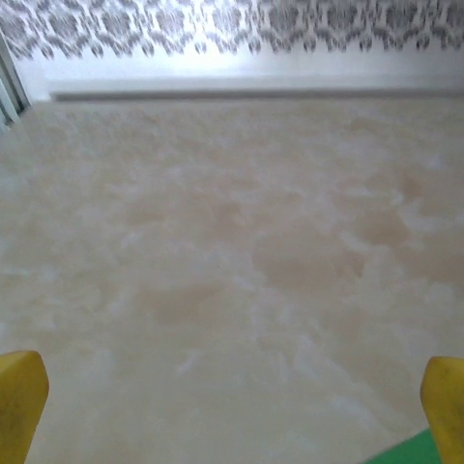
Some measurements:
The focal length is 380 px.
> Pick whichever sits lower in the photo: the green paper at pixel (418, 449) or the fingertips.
the green paper at pixel (418, 449)
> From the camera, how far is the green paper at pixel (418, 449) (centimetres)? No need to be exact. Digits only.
17
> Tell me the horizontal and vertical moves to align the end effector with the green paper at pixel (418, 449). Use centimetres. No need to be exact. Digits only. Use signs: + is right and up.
[8, -9]
